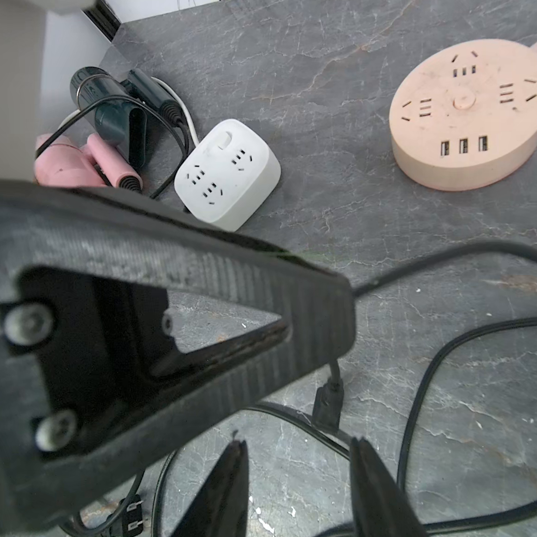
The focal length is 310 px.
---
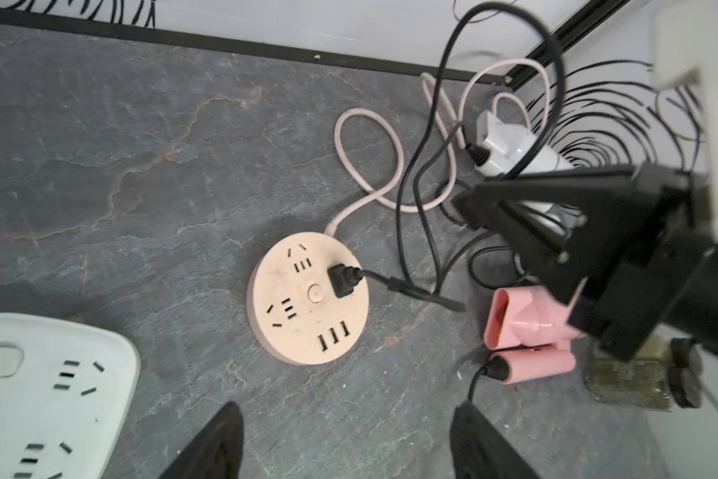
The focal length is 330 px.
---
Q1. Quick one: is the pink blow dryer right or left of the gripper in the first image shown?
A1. left

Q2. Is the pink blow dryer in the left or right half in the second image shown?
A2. right

